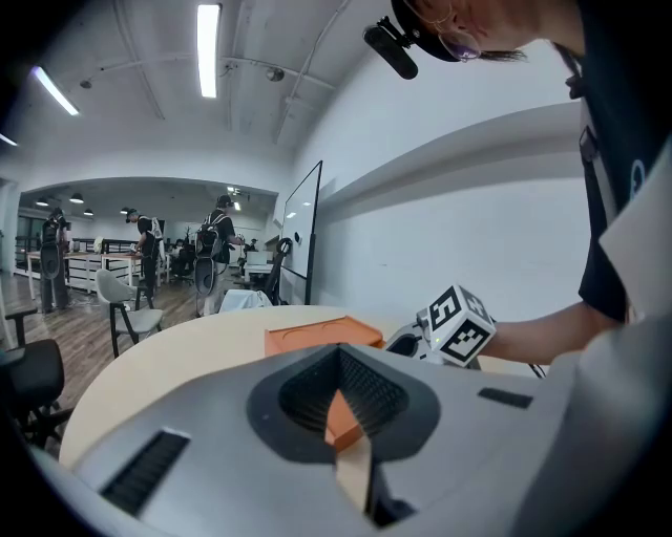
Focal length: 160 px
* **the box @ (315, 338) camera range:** 0.344 m.
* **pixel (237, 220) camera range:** 4.841 m.
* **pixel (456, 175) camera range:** 0.517 m.
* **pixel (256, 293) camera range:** 1.268 m.
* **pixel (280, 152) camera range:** 2.637 m.
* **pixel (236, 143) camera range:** 2.206 m.
